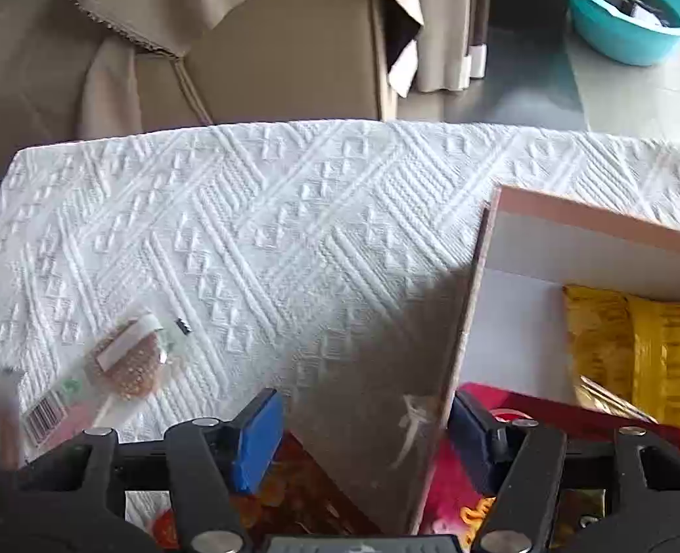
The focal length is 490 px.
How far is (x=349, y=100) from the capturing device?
0.566 m

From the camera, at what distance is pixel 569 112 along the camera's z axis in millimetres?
915

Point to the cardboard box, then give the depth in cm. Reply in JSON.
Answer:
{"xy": [522, 333], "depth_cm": 20.9}

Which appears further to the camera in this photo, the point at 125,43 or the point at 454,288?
the point at 125,43

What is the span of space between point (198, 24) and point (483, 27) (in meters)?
0.632

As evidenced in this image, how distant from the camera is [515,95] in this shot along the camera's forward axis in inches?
37.18

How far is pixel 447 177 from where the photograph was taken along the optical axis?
0.821 ft

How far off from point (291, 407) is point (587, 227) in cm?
14.6

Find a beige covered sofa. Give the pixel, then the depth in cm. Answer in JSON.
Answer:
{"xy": [158, 4], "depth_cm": 42.7}

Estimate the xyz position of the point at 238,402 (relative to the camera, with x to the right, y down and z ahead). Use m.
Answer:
(-0.047, 0.057, 0.217)

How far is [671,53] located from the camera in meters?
0.987

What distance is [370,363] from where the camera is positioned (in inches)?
8.53

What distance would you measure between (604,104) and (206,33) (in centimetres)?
86.6

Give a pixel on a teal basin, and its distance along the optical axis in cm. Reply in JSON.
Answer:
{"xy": [634, 7], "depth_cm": 97.0}

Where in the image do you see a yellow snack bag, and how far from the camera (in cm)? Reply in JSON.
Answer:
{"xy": [665, 358], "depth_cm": 16.5}

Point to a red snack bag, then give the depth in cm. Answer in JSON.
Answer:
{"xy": [303, 490], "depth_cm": 18.5}

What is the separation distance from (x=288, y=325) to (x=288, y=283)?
2.2 cm

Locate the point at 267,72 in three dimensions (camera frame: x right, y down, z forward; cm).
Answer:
(-8.5, -23.5, 52.8)

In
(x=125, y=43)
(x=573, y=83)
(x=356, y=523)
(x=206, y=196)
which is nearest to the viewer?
(x=356, y=523)

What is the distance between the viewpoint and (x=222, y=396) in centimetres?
21.9

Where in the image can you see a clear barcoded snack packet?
(113, 373)

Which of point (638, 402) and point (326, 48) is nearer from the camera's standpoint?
point (638, 402)

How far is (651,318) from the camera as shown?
0.175 meters
